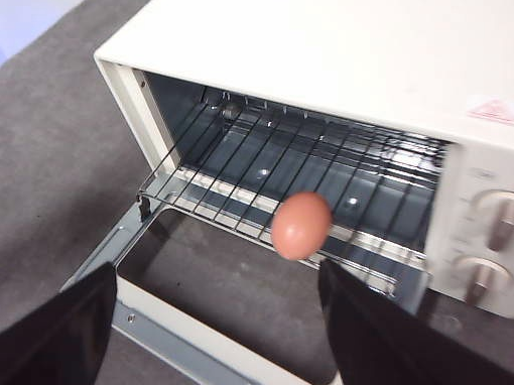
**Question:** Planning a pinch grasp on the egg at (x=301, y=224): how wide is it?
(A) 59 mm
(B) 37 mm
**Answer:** A

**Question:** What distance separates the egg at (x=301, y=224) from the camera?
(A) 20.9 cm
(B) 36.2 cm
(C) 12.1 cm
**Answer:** B

